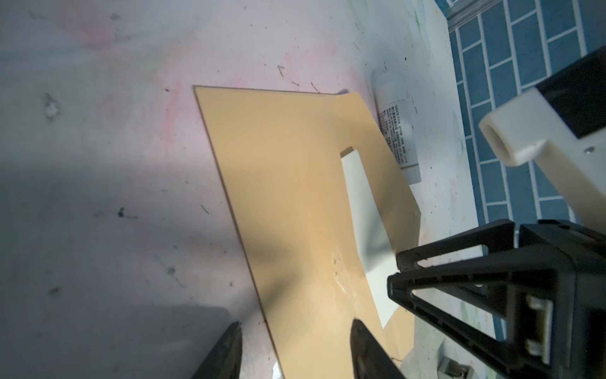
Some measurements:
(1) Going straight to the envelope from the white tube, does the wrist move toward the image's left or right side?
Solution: Left.
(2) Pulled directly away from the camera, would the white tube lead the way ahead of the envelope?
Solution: Yes.
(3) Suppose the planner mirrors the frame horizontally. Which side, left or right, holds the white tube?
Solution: Left.
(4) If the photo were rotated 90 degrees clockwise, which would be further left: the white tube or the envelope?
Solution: The envelope.
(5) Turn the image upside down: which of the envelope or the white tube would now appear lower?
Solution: The white tube.
